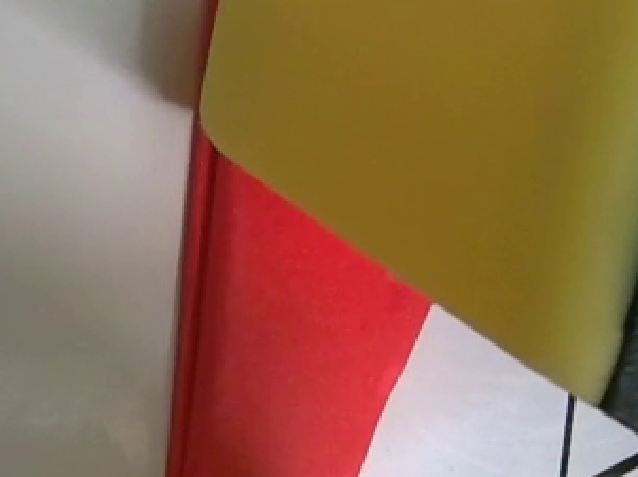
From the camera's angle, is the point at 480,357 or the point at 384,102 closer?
the point at 384,102

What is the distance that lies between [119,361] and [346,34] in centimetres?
3.6

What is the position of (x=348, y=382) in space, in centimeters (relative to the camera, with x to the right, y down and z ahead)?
(0.4, 1.8, 10.2)

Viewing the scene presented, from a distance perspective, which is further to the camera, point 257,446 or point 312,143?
point 257,446

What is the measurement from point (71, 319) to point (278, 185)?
0.02 metres

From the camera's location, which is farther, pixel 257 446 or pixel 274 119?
pixel 257 446

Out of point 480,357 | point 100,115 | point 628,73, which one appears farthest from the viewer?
point 480,357

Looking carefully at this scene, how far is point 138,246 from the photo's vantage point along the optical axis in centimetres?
7.7

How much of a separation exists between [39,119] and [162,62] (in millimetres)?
14

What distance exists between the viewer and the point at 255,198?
0.281ft

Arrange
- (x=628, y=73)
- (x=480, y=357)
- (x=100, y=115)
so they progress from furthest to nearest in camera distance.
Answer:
(x=480, y=357) → (x=100, y=115) → (x=628, y=73)

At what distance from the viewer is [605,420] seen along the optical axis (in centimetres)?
17.9

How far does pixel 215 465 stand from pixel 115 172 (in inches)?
1.29

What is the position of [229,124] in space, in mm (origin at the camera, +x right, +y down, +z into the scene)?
(-8, -10, 71)

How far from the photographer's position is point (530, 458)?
5.97 inches

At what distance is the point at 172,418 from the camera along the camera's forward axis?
0.273 feet

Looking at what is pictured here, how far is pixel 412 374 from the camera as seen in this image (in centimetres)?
11.6

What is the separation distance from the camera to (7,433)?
68 millimetres

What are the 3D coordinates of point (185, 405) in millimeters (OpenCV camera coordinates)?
(-14, 17, 84)

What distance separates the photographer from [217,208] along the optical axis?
0.273 feet

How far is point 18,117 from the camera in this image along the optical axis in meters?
0.07

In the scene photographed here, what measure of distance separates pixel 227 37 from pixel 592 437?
0.444ft
